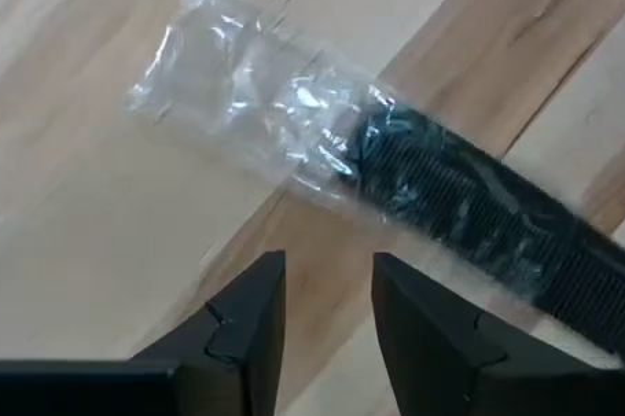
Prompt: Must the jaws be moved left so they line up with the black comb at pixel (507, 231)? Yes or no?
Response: No.

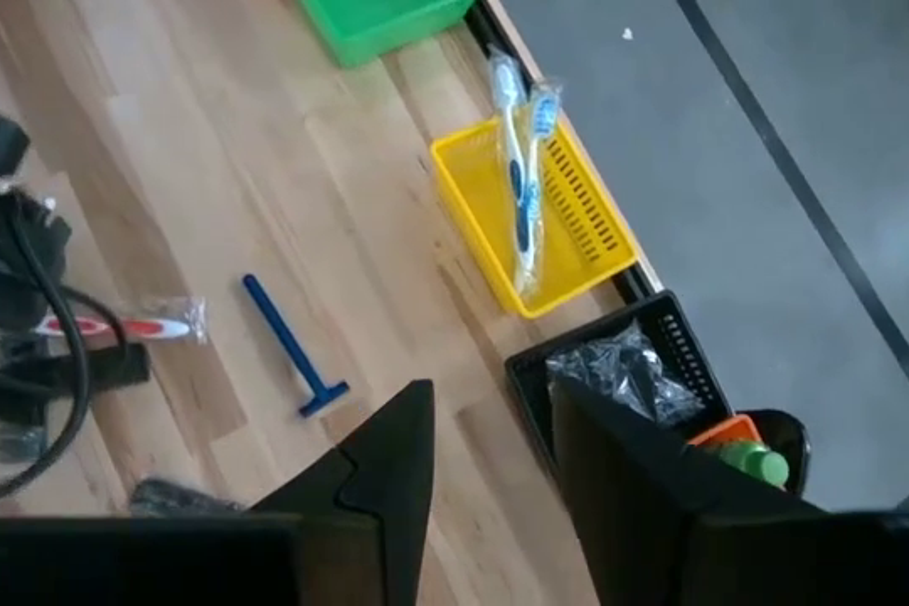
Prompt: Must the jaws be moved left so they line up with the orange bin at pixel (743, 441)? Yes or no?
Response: No.

